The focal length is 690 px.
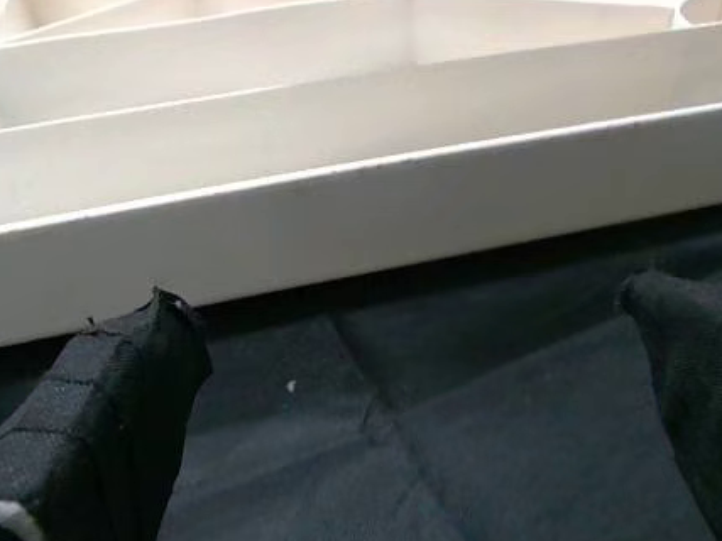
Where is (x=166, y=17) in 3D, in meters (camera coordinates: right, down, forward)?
(-0.077, -0.101, 0.271)

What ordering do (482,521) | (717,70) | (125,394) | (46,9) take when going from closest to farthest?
(125,394)
(482,521)
(717,70)
(46,9)

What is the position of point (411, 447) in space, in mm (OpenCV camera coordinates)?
(11, 40, 156)

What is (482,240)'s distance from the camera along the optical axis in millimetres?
191

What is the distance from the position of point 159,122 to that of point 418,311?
0.284ft

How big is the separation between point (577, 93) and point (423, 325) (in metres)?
0.079

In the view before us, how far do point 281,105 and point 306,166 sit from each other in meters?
0.017

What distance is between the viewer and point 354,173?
0.548 ft

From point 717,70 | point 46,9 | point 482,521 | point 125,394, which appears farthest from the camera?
point 46,9

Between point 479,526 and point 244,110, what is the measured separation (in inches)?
4.59

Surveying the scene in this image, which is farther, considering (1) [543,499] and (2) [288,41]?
(2) [288,41]

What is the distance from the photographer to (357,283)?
194 millimetres

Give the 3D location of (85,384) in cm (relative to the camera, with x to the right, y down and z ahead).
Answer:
(-2.9, 1.2, 7.2)

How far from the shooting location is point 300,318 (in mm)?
184

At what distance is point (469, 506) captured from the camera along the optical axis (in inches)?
5.65

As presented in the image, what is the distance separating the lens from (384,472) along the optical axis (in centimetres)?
15.1

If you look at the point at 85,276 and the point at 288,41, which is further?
the point at 288,41

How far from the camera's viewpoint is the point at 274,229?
0.549 ft

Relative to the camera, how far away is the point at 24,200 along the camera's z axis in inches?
6.93

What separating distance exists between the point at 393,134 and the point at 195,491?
0.101 m

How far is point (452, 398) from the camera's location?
0.165m

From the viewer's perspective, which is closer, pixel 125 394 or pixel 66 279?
pixel 125 394

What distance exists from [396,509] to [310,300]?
65mm
